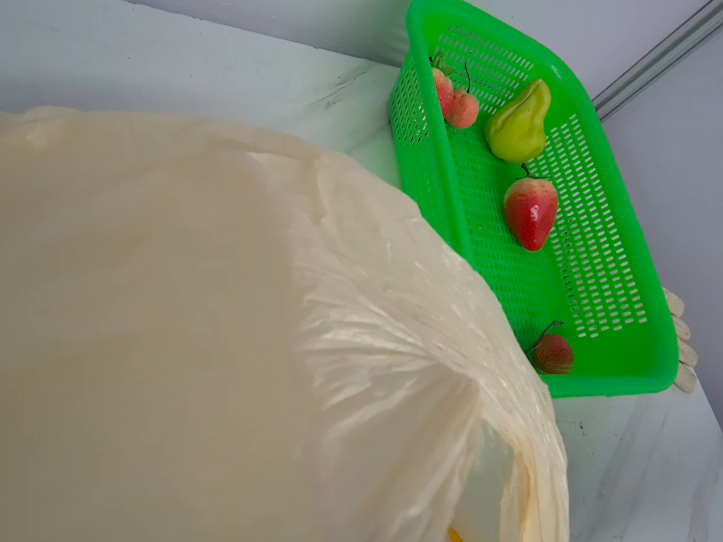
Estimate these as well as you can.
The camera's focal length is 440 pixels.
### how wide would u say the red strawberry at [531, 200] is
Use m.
0.057 meters

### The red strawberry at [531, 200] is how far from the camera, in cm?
48.1 centimeters

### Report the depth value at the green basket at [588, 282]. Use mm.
495 millimeters

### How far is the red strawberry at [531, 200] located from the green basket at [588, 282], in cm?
10.9 centimeters

